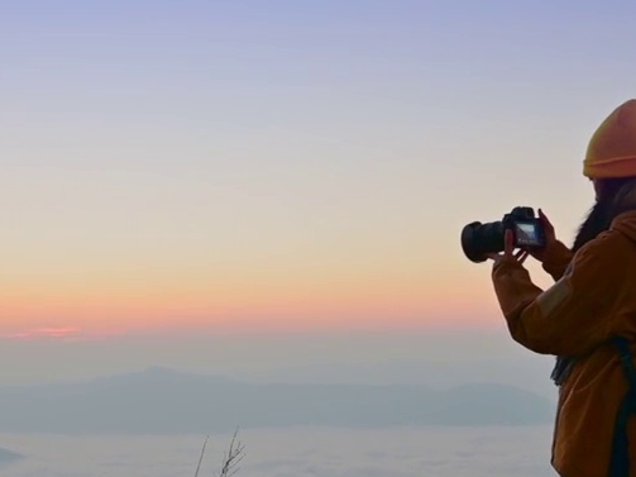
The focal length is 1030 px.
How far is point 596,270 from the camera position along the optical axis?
3.44 metres

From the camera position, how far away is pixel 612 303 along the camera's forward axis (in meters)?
3.46

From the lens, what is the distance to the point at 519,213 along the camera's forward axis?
4038 millimetres

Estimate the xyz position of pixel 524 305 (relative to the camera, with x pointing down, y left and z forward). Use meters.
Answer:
(0.25, -0.76, 3.72)

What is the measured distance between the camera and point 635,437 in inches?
133

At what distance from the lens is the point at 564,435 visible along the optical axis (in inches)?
140

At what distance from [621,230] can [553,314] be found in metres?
0.37

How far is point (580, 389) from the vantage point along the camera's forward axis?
3548 millimetres

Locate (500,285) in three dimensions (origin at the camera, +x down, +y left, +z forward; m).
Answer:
(0.18, -0.70, 3.88)

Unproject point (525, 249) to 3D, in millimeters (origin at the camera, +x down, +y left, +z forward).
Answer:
(46, -814, 3985)

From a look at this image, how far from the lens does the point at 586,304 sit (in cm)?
347

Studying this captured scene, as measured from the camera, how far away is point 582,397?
11.5 feet

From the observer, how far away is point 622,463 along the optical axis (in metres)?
3.35

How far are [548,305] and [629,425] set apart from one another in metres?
0.49
